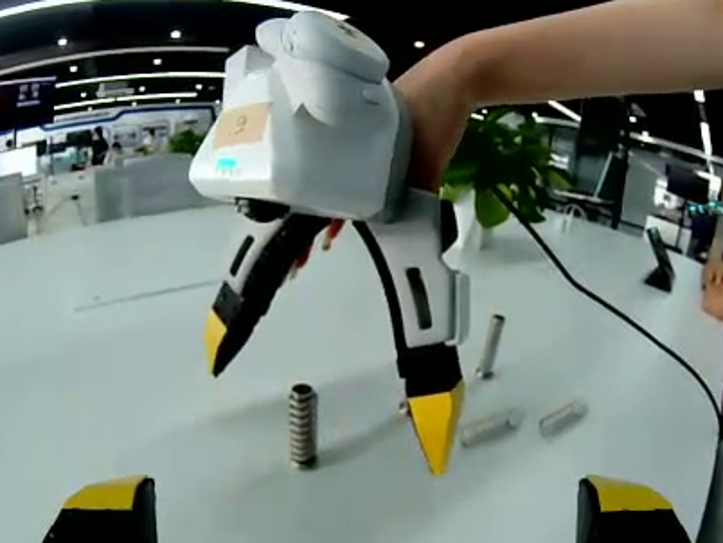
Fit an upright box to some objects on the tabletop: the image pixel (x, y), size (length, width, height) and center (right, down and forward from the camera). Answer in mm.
1. silver metal cylinder: [303, 403]; [16, 8, 57]; [-34, 92, 202] mm

